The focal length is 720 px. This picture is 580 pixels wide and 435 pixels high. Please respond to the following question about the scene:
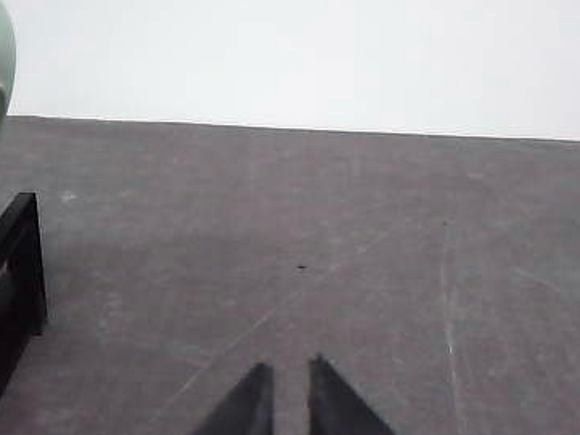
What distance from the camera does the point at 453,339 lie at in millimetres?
419

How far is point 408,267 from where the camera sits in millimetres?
497

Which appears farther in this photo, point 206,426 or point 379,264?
point 379,264

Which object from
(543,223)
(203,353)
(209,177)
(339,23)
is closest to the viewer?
(203,353)

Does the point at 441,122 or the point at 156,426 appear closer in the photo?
the point at 156,426

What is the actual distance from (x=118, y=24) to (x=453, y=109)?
1.155 feet

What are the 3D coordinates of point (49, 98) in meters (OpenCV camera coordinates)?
(-0.242, -0.120, 0.731)

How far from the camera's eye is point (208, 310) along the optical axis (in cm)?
42.9

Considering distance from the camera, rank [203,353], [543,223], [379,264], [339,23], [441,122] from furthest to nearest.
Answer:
1. [441,122]
2. [339,23]
3. [543,223]
4. [379,264]
5. [203,353]

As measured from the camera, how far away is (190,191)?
58.8 cm

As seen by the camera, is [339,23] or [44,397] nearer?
[44,397]

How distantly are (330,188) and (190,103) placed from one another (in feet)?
0.685

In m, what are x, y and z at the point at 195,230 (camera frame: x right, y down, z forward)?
(-0.069, 0.009, 0.525)

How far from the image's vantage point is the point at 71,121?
72.4 cm

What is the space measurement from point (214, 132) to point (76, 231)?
0.252m

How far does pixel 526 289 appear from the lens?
479mm

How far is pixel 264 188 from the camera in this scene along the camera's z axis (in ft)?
1.988

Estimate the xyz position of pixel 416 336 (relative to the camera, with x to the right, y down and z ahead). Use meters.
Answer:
(0.073, 0.069, 0.420)

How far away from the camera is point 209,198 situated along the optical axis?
57.8 centimetres

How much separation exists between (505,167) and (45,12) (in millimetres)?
464

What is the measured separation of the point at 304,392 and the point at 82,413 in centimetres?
10.7

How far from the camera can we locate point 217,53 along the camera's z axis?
0.726 meters

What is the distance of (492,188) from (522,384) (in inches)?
11.27
